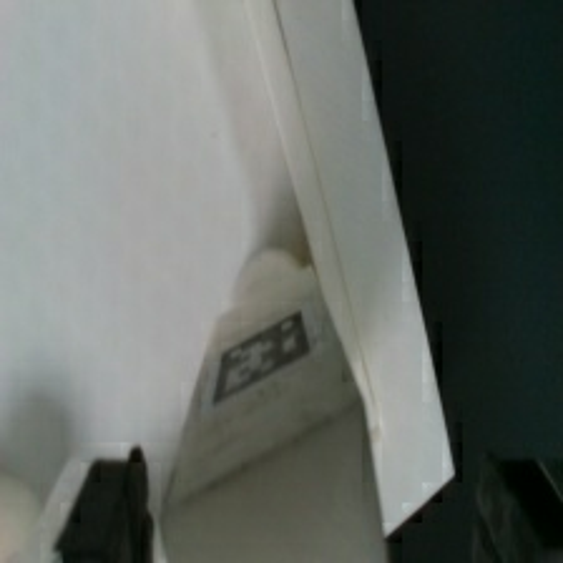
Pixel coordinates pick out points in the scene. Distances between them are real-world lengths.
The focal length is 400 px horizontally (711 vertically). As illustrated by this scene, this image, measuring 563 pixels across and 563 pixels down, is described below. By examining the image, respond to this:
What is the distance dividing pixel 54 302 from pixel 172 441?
0.050 metres

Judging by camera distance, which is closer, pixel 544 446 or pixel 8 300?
pixel 8 300

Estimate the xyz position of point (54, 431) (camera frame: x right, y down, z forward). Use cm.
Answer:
(-8.6, 3.2, 14.8)

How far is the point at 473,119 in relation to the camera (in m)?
0.148

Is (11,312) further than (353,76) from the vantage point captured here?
Yes

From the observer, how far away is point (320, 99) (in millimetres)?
117

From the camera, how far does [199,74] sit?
5.41 inches

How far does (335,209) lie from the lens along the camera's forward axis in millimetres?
122

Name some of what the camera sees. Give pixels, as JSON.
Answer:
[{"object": "tagged white leg", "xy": [265, 353]}]

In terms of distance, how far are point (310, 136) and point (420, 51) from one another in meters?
0.054

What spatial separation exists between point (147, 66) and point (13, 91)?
0.044 m

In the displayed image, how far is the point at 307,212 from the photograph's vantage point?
12.2cm

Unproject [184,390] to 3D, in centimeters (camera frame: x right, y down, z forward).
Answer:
(-3.8, 2.4, 15.0)

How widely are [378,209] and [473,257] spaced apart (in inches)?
2.21

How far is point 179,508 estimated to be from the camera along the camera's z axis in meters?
0.062

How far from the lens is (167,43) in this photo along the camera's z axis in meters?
0.135

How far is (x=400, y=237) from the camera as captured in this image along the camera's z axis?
0.407 feet

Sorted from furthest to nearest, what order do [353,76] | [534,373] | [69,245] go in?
[534,373]
[69,245]
[353,76]
